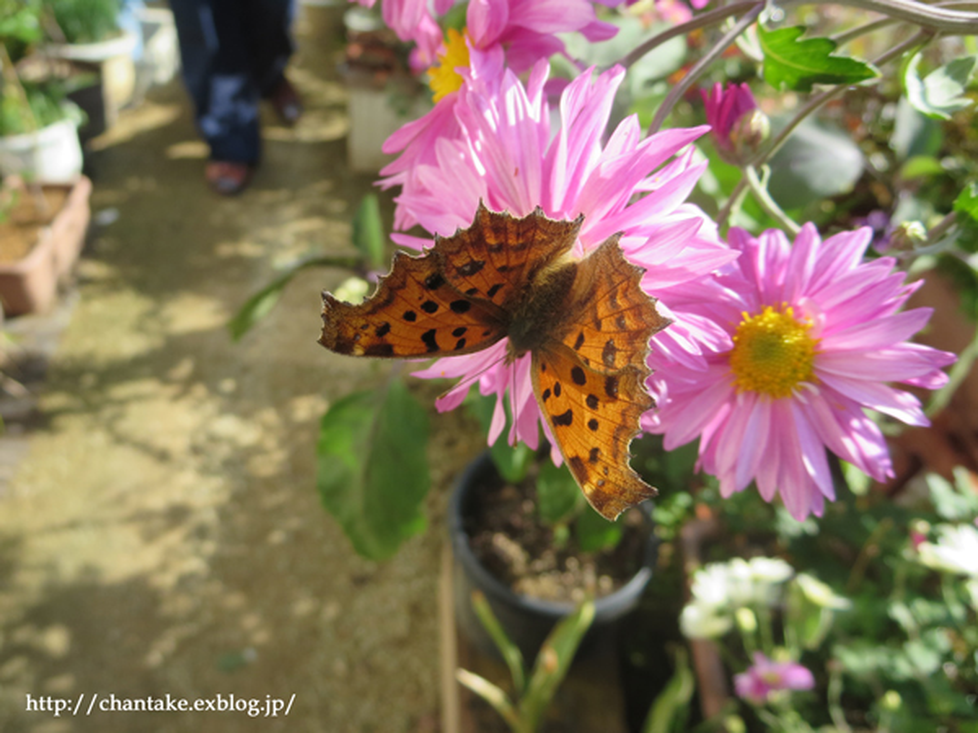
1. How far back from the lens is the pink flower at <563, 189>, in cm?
approximately 16.0 cm
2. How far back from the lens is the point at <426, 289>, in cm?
approximately 14.4 cm
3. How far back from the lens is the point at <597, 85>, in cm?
approximately 15.2 cm
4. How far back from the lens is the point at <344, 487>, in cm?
approximately 23.9 cm
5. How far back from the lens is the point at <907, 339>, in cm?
approximately 16.3 cm
